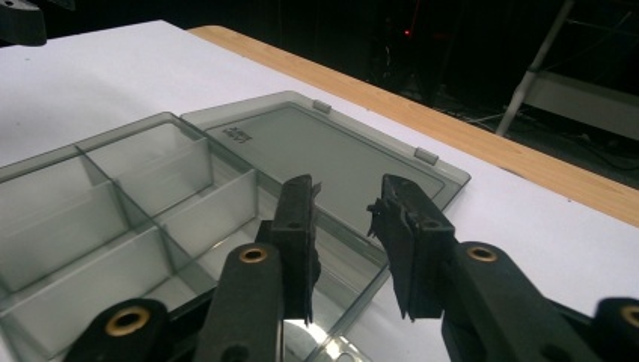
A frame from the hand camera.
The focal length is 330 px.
Prompt: How far away does the lid at (332,154) sit from the point where this was shot?
Response: Its depth is about 29.0 cm.

Prompt: Find the distance between the surface at (26,213) and the camera.
Response: 19.6 cm, roughly.

Prompt: What's the distance to the surface at (368,242) from the camera position?
Response: 16.1 cm or so.

Prompt: From where this photo was taken, how far away is the surface at (376,21)?
Response: 139.0 cm from the camera.

Prompt: What is the depth value of the surface at (201,97)?
Response: I'd estimate 35.2 cm.

Prompt: Is the surface at (17,115) more distant from the camera than 20 cm? Write 1 for yes and 0 for no.
Response: 1

